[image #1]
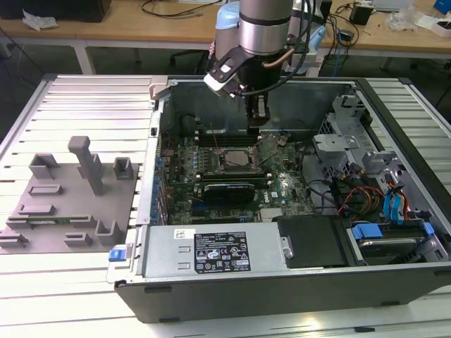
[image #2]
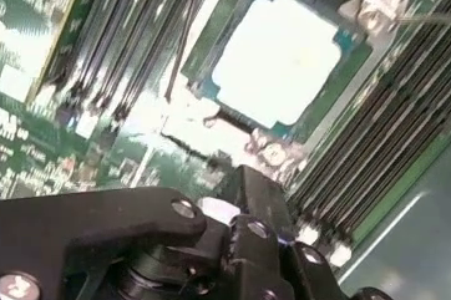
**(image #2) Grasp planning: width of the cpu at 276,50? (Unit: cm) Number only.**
4.5

